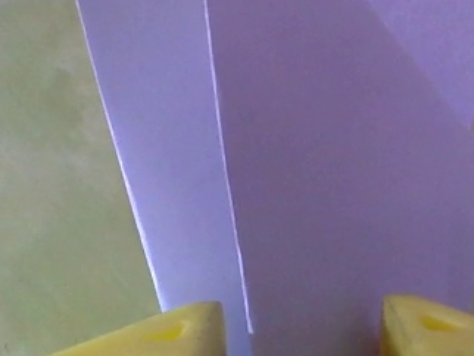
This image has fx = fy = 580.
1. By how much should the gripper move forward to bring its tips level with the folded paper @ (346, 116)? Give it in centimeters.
2.6cm
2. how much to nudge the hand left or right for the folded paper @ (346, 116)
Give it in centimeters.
0.8cm to the right
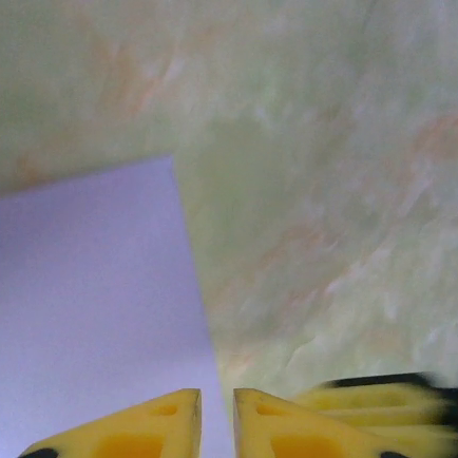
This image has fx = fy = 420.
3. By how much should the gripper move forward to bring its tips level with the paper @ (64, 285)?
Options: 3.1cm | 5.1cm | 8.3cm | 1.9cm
5.1cm
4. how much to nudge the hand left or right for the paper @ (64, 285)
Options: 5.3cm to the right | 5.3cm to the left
5.3cm to the left
